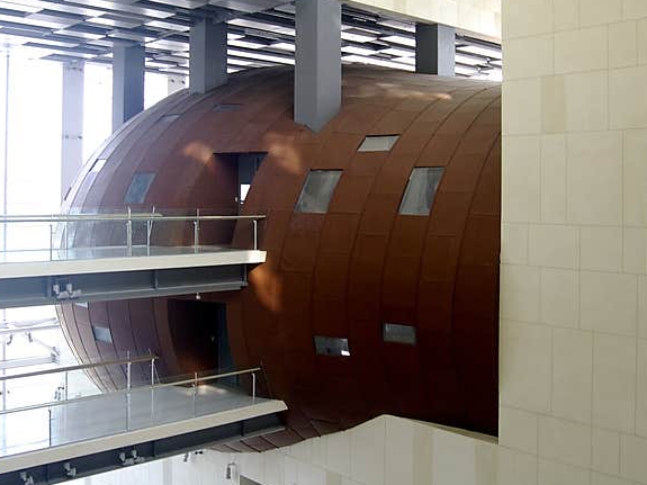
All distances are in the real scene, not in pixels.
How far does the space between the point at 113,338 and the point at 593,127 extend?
1526 cm

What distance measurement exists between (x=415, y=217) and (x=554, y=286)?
382 centimetres

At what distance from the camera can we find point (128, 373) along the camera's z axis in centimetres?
2210

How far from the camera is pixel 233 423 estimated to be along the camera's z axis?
20461mm

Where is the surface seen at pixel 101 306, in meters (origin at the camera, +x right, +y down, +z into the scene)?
(-6.41, 1.85, 23.92)

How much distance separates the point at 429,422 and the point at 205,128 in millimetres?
10677

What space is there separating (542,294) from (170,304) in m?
10.6

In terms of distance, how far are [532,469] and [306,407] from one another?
6422 mm

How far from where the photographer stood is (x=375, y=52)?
33119 millimetres

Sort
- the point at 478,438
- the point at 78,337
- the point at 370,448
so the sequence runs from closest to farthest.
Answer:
the point at 478,438
the point at 370,448
the point at 78,337

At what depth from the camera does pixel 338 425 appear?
19950 millimetres

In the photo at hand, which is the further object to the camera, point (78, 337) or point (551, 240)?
point (78, 337)

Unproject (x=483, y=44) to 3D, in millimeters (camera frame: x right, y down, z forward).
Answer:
(5955, -7397, 31195)

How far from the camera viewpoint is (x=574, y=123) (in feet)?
47.6

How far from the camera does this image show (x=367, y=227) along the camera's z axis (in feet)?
60.7

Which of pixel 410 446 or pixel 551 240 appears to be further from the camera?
pixel 410 446

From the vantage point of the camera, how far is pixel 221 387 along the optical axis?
21259 millimetres

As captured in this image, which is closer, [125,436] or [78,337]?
[125,436]

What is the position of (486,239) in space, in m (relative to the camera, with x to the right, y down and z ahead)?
(3.16, -0.07, 16.36)

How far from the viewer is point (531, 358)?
15.2 meters

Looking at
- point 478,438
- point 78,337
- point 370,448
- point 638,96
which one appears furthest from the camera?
point 78,337

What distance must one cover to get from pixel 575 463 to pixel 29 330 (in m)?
23.4

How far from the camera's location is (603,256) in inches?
556
